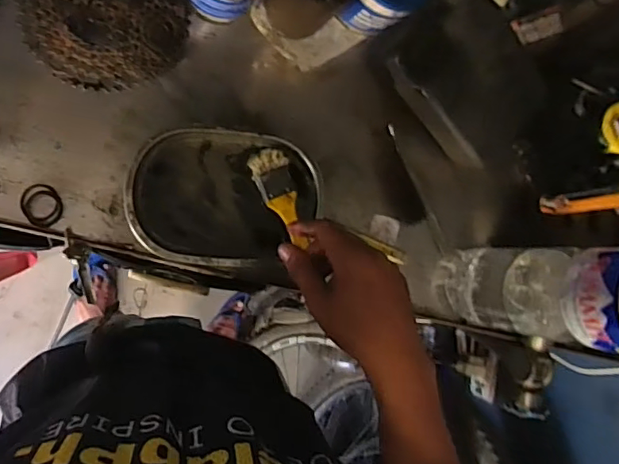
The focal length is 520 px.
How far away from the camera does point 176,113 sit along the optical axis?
1.891 ft

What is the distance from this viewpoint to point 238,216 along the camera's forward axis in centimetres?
59.4

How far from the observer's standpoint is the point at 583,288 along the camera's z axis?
1.572 ft

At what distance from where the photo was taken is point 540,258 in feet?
2.081

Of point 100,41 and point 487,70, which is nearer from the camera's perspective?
point 100,41

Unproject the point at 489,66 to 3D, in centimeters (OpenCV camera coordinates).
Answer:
(18.7, -18.1, 59.3)

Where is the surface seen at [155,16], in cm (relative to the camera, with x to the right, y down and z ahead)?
(-17.4, -24.3, 54.8)

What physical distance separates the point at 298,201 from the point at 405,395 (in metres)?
0.252

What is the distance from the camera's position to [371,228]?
0.650 meters

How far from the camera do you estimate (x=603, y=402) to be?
3.307ft

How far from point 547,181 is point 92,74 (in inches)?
21.80

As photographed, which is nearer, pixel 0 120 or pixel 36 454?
pixel 36 454

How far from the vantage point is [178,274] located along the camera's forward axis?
85.6cm

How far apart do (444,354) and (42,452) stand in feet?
3.636

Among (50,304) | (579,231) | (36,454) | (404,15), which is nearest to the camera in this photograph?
(36,454)

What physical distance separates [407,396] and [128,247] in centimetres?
31.7

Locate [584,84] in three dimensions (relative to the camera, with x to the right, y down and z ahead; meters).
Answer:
(0.309, -0.174, 0.661)

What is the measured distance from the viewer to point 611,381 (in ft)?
3.249

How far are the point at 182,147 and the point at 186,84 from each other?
8.2cm

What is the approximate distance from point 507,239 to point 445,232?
3.20 inches

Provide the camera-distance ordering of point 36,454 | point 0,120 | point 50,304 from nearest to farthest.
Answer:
point 36,454 < point 0,120 < point 50,304

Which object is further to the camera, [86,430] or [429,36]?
[429,36]

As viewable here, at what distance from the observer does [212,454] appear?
1.060 feet
